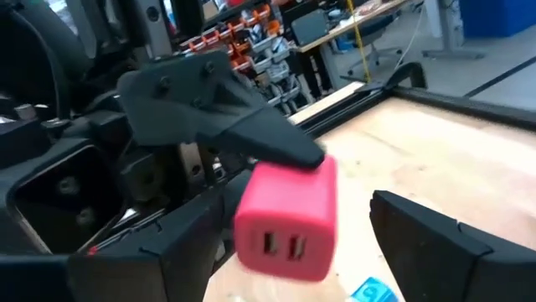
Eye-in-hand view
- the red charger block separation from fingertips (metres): 0.034
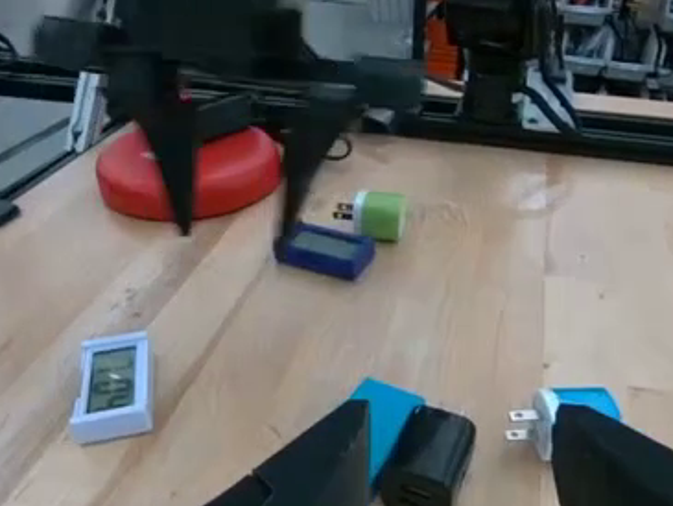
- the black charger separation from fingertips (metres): 0.147
